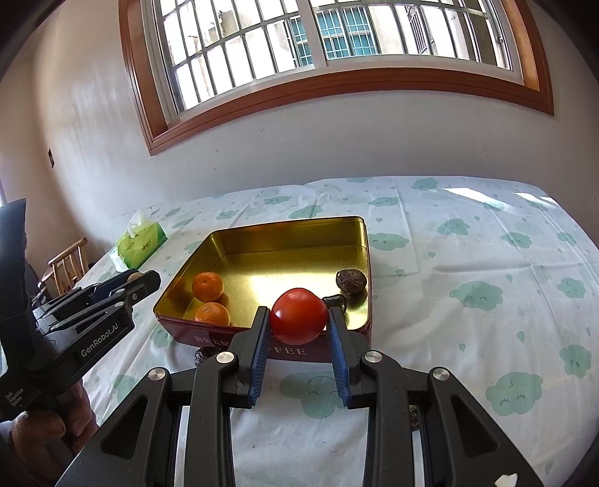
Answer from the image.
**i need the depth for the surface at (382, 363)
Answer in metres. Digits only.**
0.072

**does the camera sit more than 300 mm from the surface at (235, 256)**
Yes

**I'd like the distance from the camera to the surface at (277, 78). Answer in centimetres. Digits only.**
59.1

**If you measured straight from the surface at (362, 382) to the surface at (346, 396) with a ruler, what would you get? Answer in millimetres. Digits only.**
7

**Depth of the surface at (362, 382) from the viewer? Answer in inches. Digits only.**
2.7

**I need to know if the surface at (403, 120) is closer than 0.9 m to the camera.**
Yes

